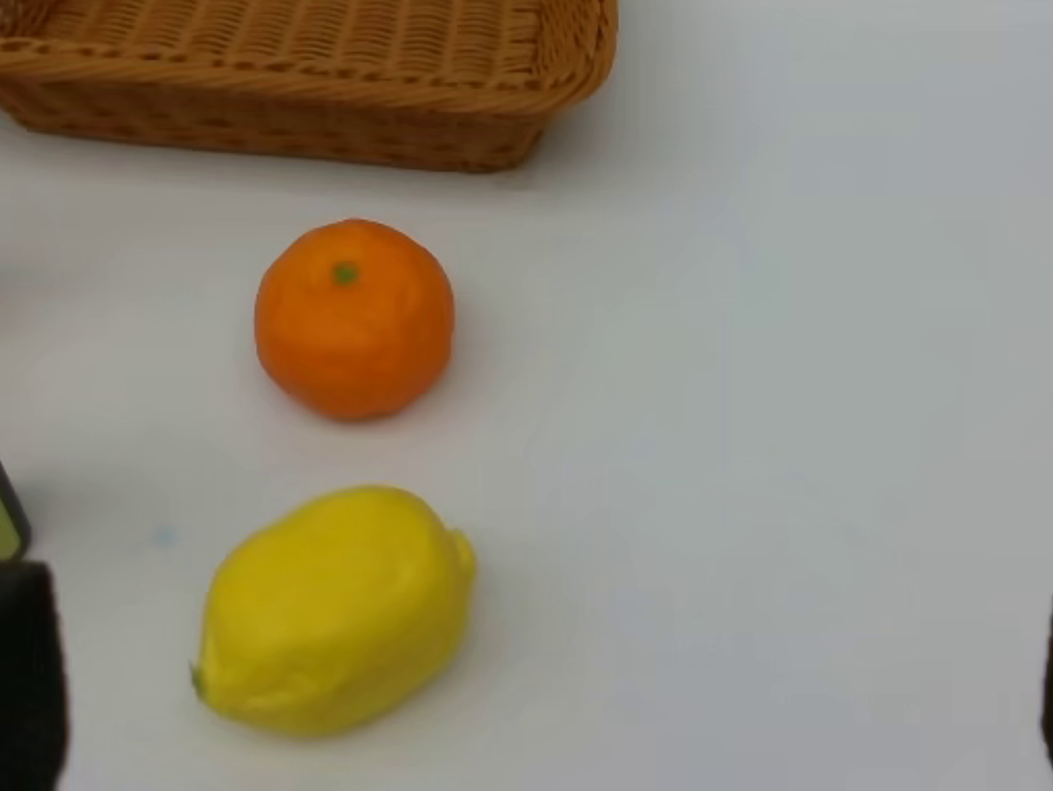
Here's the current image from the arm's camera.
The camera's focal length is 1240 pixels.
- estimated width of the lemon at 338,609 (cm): 7.6
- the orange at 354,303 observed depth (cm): 43.8
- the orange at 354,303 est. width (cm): 7.1
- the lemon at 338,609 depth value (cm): 35.5
